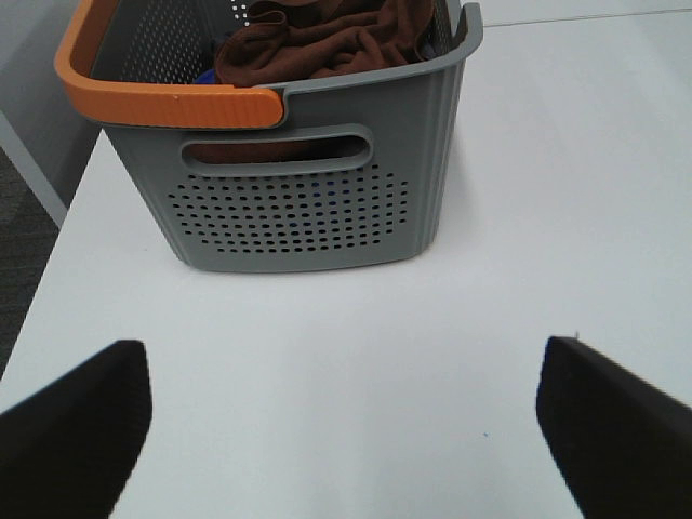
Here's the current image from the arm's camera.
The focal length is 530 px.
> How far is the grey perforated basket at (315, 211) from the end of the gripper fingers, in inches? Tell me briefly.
The grey perforated basket at (315, 211) is located 10.6 in from the end effector's fingertips.
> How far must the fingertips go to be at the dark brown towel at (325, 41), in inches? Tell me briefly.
Measured from the fingertips, the dark brown towel at (325, 41) is 15.2 in away.
